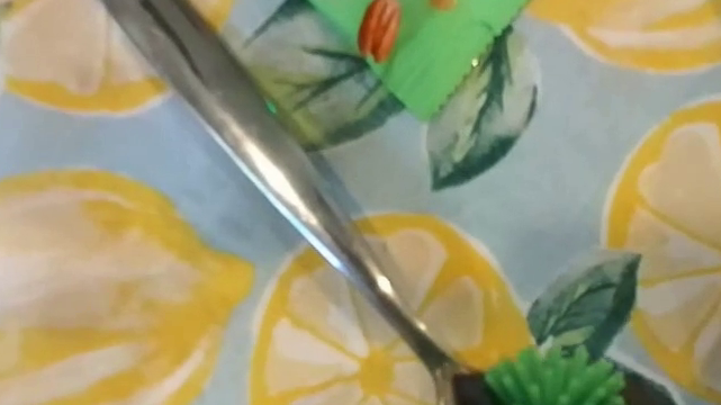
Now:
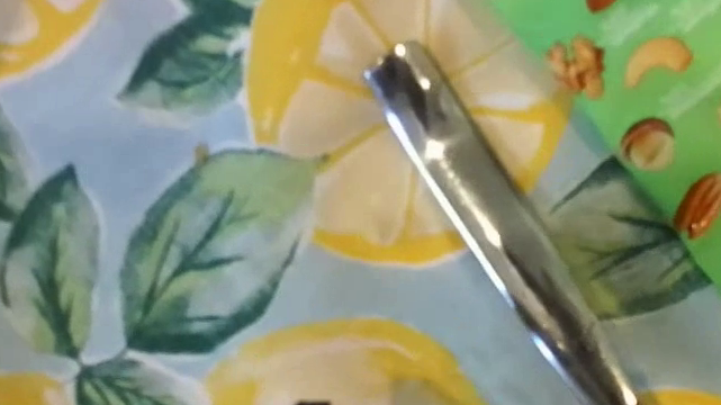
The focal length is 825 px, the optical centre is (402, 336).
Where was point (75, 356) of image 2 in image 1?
out of view
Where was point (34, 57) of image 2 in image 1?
out of view
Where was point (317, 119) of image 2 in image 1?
out of view
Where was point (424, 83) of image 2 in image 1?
out of view
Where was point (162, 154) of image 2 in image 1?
out of view
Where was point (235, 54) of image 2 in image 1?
out of view
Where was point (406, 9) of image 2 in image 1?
out of view
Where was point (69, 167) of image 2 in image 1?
out of view
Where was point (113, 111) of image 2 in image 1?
out of view
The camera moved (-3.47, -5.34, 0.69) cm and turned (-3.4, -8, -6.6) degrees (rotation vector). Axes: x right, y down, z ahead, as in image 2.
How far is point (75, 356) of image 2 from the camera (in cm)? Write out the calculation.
Same point in image 1: out of view, so can't triangulate
Estimated depth ≈ 19.6 cm
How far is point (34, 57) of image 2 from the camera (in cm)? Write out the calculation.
Same point in image 1: out of view, so can't triangulate
Estimated depth ≈ 18.6 cm
